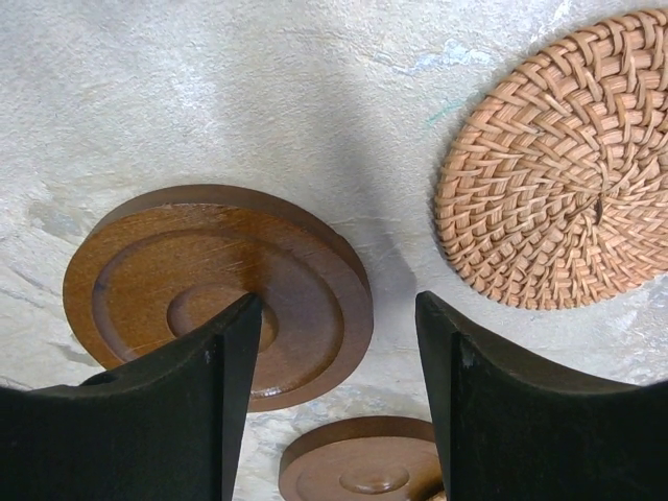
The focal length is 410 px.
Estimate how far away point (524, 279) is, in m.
0.146
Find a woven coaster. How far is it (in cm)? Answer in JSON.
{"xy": [553, 193], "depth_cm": 12.5}
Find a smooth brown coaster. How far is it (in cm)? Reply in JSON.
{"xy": [180, 251], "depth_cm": 13.0}
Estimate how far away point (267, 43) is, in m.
0.102
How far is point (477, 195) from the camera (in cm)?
12.5
